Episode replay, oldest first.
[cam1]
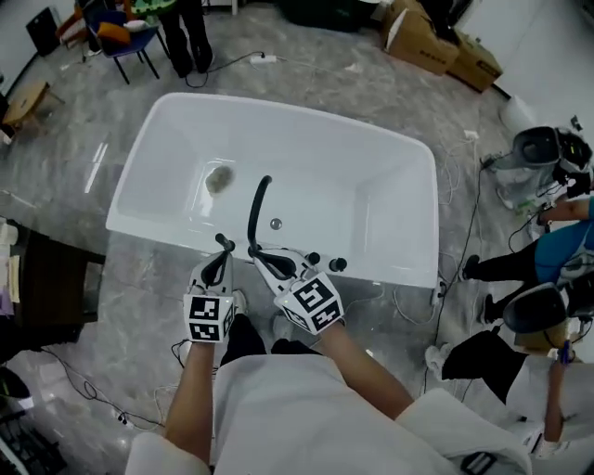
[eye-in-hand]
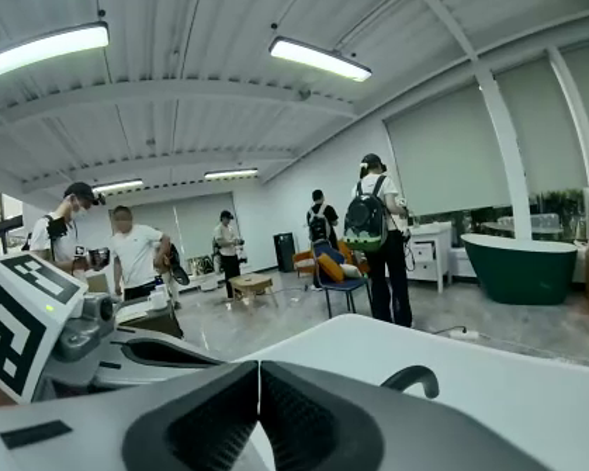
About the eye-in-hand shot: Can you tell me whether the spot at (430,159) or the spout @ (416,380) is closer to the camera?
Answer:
spout @ (416,380)
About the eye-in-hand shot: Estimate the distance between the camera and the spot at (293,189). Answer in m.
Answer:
5.16
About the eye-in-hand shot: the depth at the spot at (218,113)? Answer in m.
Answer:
2.63
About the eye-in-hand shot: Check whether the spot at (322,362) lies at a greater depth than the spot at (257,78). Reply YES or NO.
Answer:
NO.
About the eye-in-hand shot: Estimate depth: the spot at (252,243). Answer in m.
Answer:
4.82
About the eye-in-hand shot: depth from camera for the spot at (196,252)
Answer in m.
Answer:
4.39
